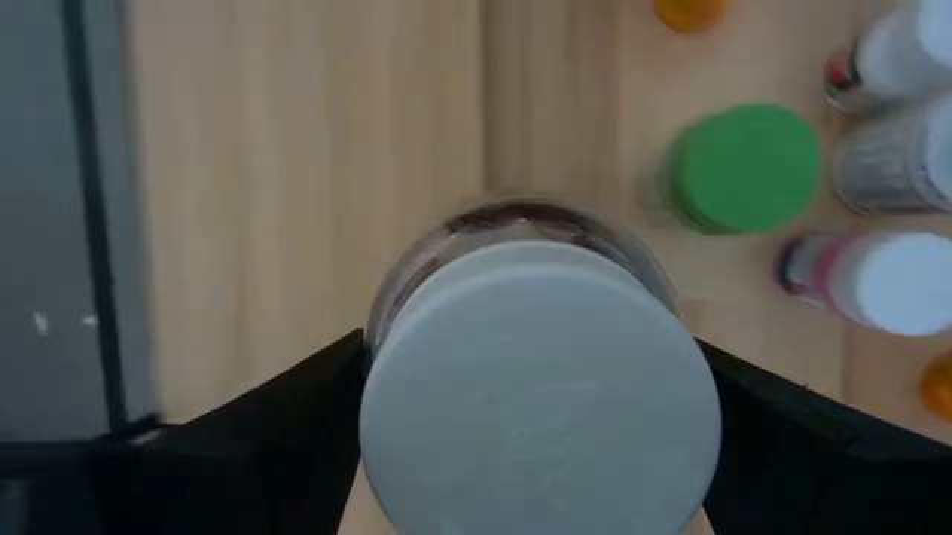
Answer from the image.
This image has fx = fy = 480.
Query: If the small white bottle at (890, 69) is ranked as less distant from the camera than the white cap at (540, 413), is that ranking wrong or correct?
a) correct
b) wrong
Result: b
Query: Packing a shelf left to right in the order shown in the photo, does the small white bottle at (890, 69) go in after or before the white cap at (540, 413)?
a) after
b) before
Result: a
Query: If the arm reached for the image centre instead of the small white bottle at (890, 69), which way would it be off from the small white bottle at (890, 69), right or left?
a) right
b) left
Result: b
